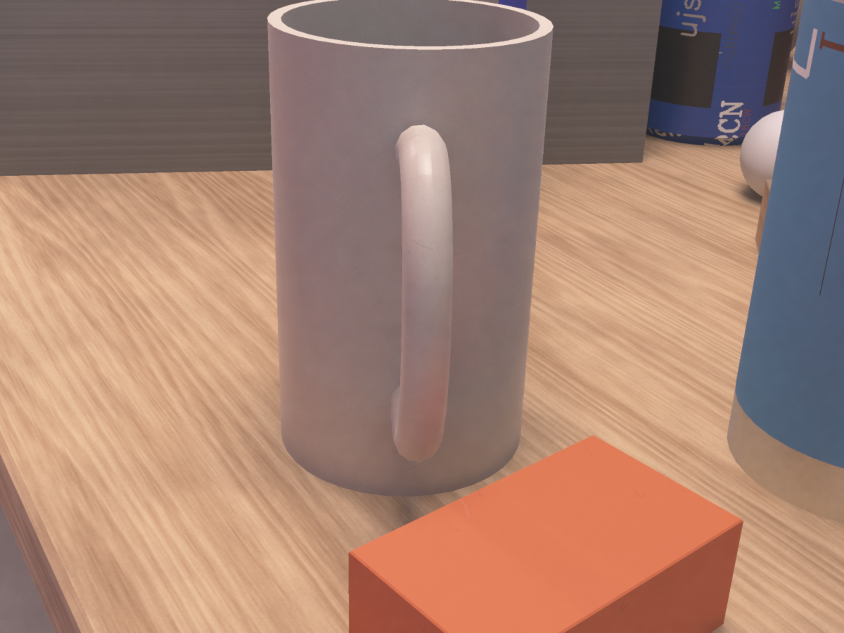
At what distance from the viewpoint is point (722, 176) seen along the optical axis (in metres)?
0.502

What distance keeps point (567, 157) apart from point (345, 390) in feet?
0.941

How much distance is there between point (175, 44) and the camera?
1.512 ft

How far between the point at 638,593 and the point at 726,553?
0.093 feet

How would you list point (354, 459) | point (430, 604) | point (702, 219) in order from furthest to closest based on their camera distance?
point (702, 219)
point (354, 459)
point (430, 604)

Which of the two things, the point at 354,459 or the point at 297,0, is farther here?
the point at 297,0

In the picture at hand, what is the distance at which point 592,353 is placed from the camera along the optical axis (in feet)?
1.104

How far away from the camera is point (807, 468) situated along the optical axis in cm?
26.0

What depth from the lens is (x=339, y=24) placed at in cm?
27.0

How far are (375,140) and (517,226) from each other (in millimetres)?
42

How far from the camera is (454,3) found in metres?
0.272

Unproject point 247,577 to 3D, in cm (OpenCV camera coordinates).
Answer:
(-3.8, 5.7, 23.6)

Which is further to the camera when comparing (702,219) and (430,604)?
(702,219)

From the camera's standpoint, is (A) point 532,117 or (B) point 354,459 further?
(B) point 354,459

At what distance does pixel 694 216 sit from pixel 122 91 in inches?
9.91

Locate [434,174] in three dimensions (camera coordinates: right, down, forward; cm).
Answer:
(0.2, -2.7, 20.4)

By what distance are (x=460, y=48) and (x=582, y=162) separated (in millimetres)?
304

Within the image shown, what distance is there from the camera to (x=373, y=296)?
24.2 cm

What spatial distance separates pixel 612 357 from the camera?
0.334 meters

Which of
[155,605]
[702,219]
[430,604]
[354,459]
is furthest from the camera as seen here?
[702,219]

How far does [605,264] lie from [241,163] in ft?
0.592

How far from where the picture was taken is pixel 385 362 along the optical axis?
0.249m

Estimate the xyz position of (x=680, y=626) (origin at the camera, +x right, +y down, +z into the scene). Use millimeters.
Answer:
(51, 61, 213)
